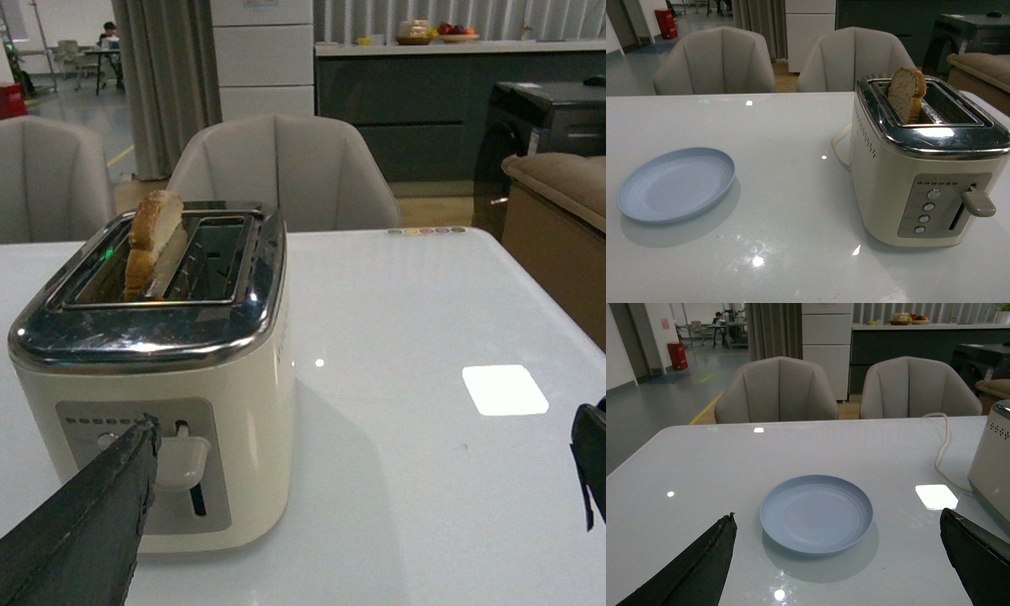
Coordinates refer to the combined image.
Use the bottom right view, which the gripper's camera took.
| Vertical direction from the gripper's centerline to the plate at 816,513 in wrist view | down |
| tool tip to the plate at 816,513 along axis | 11 inches |
